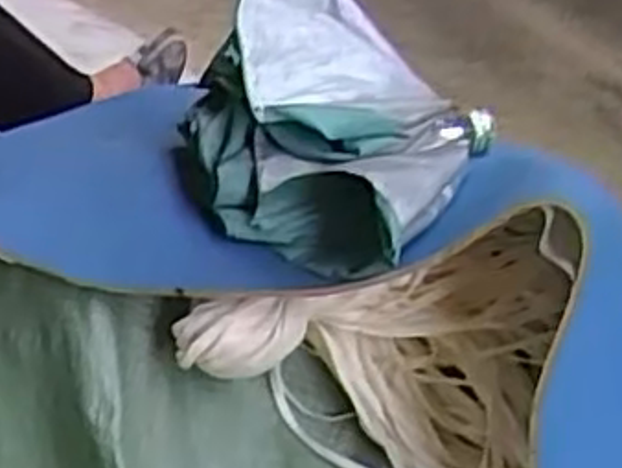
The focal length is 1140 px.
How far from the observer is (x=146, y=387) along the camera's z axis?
0.905 metres

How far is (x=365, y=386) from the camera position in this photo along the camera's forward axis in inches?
36.63

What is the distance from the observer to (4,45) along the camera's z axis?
1.340 m

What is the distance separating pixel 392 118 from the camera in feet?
2.926

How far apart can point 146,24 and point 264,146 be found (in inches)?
54.71

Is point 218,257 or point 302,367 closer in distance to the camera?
point 218,257

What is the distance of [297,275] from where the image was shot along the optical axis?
0.838 metres

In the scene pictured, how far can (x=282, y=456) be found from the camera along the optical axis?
36.42 inches

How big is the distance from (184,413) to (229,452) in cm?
4.7

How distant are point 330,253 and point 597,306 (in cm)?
34.8

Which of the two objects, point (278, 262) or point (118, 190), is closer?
point (278, 262)

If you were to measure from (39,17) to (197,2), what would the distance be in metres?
0.344

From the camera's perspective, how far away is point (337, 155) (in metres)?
0.848

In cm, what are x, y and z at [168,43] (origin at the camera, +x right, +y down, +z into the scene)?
(-19.4, -25.9, 155.2)

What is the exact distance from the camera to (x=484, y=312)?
2.915 feet

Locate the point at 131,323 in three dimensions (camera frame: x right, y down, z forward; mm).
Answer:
(-142, 71, 899)

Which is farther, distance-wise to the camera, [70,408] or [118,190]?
[118,190]

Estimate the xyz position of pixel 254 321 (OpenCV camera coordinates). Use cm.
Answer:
(-4.2, 6.5, 84.5)

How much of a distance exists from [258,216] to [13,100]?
2.013 feet

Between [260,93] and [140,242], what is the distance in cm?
14.8

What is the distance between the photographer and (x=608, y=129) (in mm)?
1970
